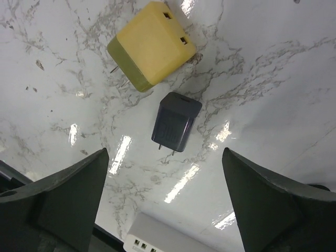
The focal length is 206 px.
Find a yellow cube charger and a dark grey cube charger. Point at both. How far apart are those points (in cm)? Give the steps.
Yellow cube charger: at (152, 46), depth ≈ 12.6 cm
Dark grey cube charger: at (176, 121), depth ≈ 14.4 cm
Offset across the image ≈ 4.9 cm
Depth offset = 14.4 - 12.6 = 1.8 cm
Total distance = √(offset across the image² + depth offset²) = √(4.9² + 1.8²) = 5.2 cm
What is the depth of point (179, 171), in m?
0.205
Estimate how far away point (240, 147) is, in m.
0.169
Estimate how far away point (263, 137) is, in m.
0.157
